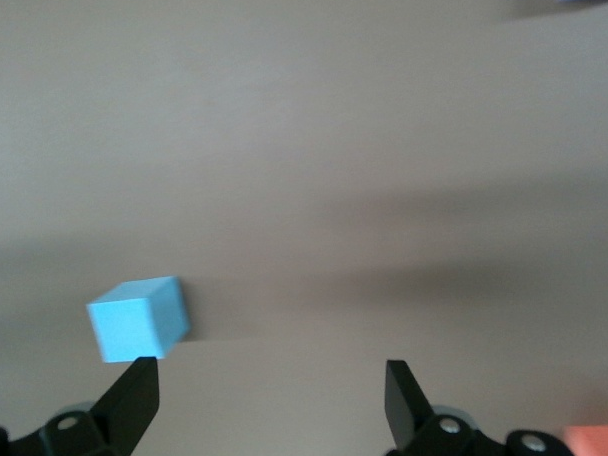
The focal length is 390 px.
**What is the distance between the camera and the point at (2,330)? Roughly is fine. Reply in plain English.**
The point at (2,330) appears at a camera distance of 44 cm.

**How far away from the viewer does the point at (9,141) sit? Roughly is fine. Reply in plain English.**
The distance between the lens and the point at (9,141) is 38 cm.

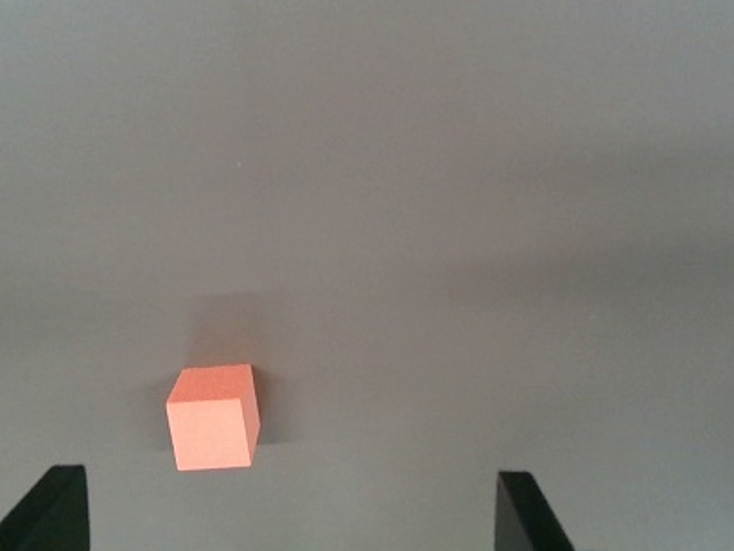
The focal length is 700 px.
**What is the distance between the camera and the point at (663,228)? Roughly is fine. Reply in plain English.**
The point at (663,228) appears at a camera distance of 57 cm.

**How far away from the viewer does the point at (31,203) sit? Roughly is fine. Reply in plain English.**
The distance between the lens and the point at (31,203) is 54 cm.

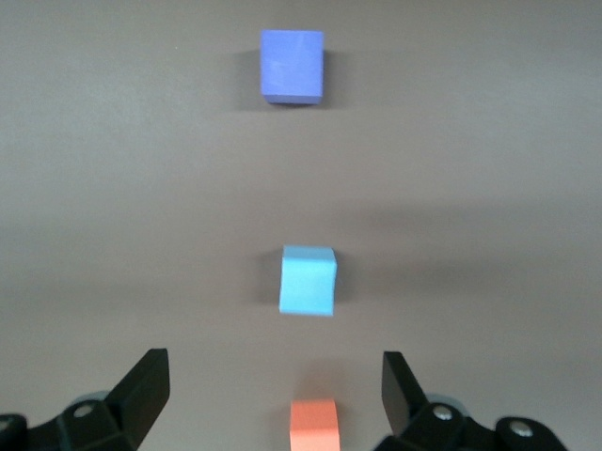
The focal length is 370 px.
**What is the distance between the camera and the point at (399,372)? Roughly is fine. Reply in plain English.**
The point at (399,372) appears at a camera distance of 13 cm.

**How far away from the viewer does the point at (267,330) sit? Roughly is fine. Reply in plain English.**
The distance between the lens and the point at (267,330) is 47 cm.

